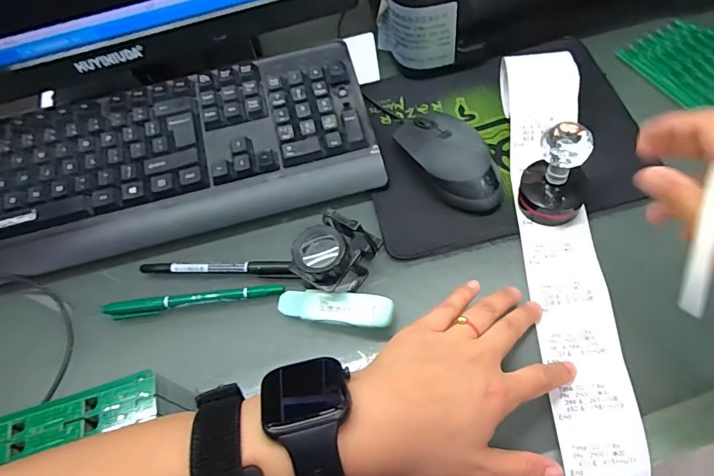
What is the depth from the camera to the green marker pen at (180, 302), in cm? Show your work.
Opposite edges: (102, 312), (283, 288)
Physical size across the line of sight ≈ 14.2 cm
Apparent size = √((283 - 102)² + (312 - 288)²) = 183 px
Focal length ≈ 450 px
Depth = focal length · physical size / apparent size = 450 · 14.2 / 183 = 34.9 cm
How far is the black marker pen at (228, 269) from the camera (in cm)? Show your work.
Opposite edges: (140, 269), (293, 269)
Physical size across the line of sight ≈ 12.5 cm
Apparent size = 293 - 140 = 153 px
Depth = focal length · physical size / apparent size = 450 · 12.5 / 153 = 36.8 cm
